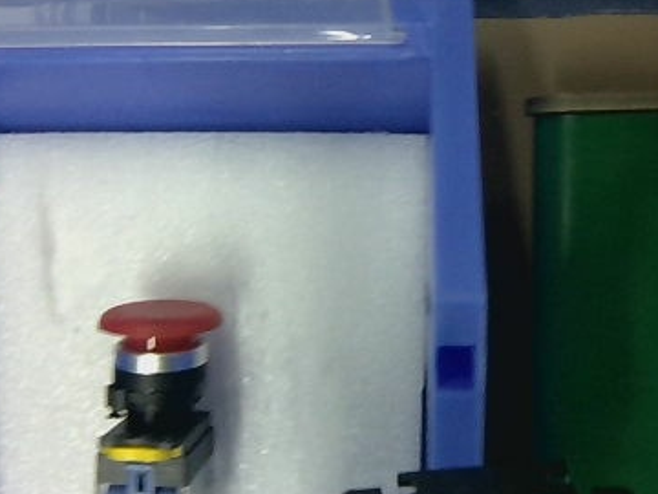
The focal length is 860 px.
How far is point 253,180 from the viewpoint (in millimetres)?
314

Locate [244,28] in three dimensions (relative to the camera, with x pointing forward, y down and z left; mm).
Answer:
(267, -68, 26)

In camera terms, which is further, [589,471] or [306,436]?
[306,436]

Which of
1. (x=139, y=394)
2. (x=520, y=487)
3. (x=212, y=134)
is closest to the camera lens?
(x=520, y=487)

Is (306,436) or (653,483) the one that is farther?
(306,436)

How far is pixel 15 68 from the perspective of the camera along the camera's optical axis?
0.278 meters

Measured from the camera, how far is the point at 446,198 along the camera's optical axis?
210 millimetres

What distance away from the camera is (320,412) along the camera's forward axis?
32.0 cm

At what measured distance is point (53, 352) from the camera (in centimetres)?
33.1

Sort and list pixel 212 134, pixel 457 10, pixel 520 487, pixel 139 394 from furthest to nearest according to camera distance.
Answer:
pixel 212 134
pixel 139 394
pixel 457 10
pixel 520 487

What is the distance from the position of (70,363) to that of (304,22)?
0.517 ft

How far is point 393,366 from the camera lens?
31.3 centimetres

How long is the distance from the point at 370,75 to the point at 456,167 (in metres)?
0.065

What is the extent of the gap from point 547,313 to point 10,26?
0.193 m

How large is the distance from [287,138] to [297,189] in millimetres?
19

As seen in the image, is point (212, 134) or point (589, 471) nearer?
point (589, 471)

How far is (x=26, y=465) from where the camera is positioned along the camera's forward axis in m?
0.336

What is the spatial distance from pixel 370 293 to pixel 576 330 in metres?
0.078

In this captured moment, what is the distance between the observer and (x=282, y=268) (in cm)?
31.6

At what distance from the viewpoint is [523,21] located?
0.320m

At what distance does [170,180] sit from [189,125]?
0.022 m

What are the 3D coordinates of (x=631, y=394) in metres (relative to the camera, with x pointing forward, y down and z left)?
(0.269, 0.048, -0.098)

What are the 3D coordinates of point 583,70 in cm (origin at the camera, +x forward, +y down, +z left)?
(32.0, -6.8, -9.8)
